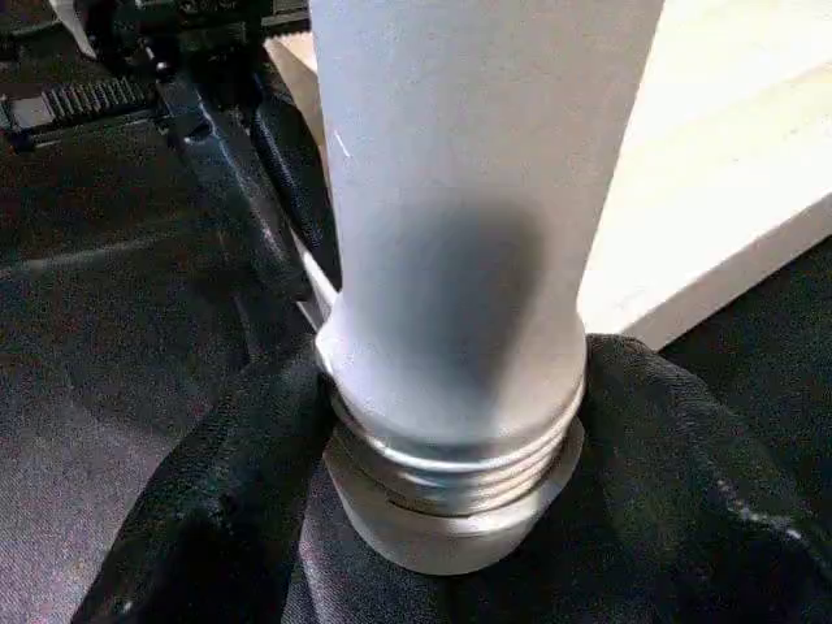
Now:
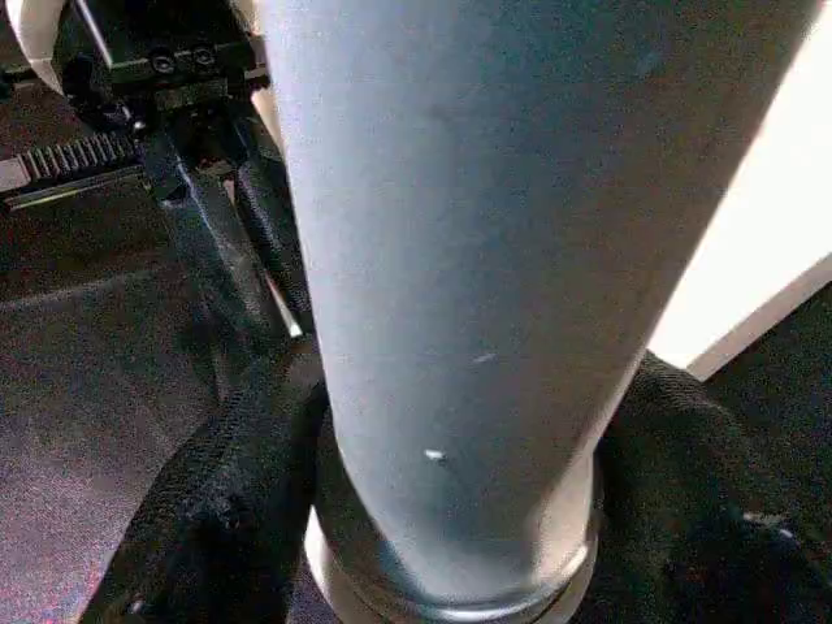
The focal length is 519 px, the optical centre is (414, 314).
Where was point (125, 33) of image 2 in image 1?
out of view
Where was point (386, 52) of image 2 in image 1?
out of view
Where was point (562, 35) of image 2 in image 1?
out of view
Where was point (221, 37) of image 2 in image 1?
out of view
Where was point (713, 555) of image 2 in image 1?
on the gripper
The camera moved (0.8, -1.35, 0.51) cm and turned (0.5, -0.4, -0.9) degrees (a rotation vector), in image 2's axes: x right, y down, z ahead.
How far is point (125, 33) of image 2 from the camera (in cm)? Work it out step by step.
In image 1: out of view, so can't triangulate
Depth ≈ 11.1 cm
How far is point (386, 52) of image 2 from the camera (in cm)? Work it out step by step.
In image 1: out of view, so can't triangulate
Depth ≈ 3.6 cm
